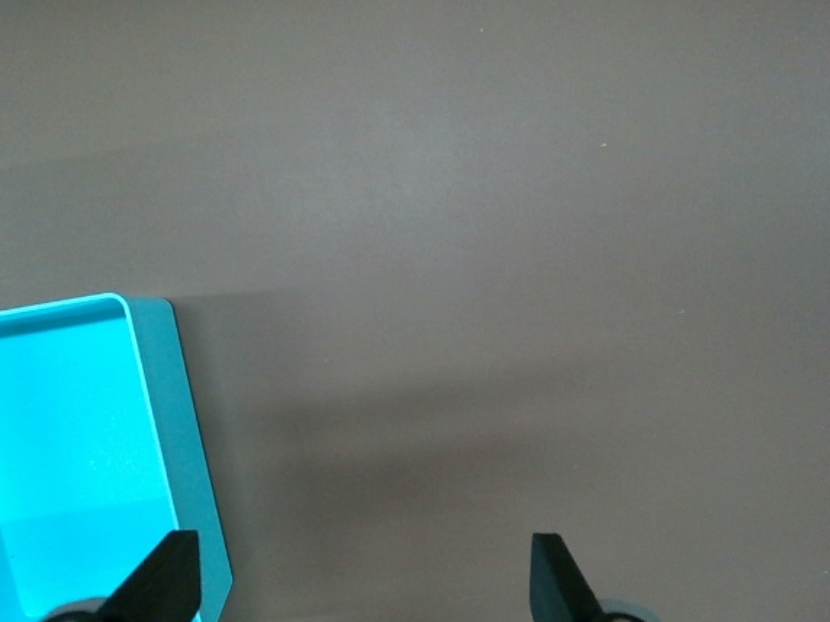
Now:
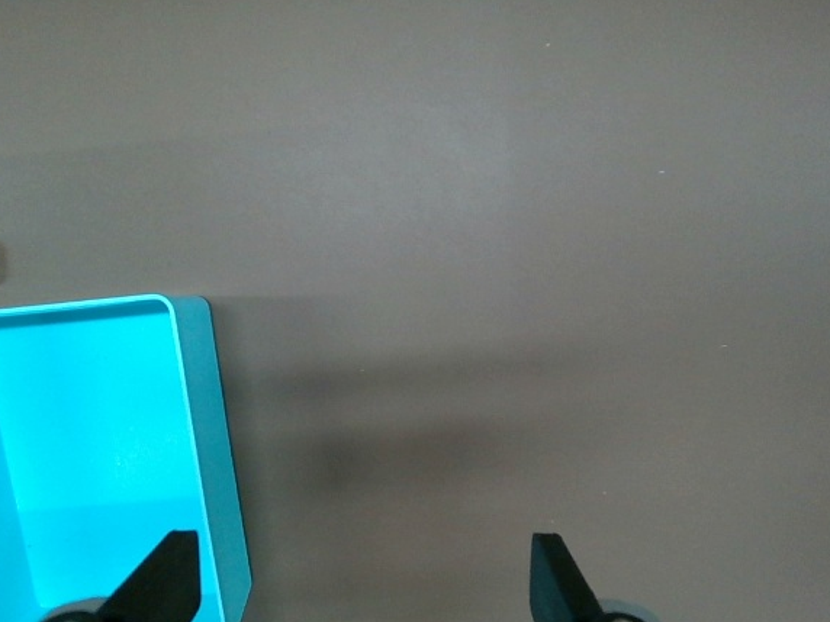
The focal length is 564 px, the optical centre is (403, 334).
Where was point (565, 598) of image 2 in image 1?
on the gripper
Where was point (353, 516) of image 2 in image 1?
[328, 509]
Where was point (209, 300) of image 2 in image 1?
[172, 302]
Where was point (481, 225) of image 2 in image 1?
[434, 212]
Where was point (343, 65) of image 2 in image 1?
[288, 64]
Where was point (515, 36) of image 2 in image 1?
[455, 24]
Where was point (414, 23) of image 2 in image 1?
[355, 18]
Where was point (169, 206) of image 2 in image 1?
[128, 212]
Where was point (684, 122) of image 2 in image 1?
[628, 97]
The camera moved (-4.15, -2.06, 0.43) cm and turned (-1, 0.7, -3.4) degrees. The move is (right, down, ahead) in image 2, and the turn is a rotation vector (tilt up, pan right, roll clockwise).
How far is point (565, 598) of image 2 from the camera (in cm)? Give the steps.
Same point in image 1: it moves with the camera, so can't triangulate
Estimated depth ≈ 11.6 cm
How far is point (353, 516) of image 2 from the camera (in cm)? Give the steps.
Same point in image 1: (328, 509)
Lens distortion: small
Without the rotation = (328, 509) rotated by (1, -0.7, 3.4) degrees = (311, 494)
Shift in x = 311 - 353 = -42 px
Pixels from centre = 311 - 403 = -92 px
Depth = (focal length × move right - pixels from centre × move ahead) / shift = (564 × (-4.15) - (-92) × 0.43) / (-42) = (-2340.6 - (-39.56)) / (-42) = -2301.04 / (-42) = 54.8 cm
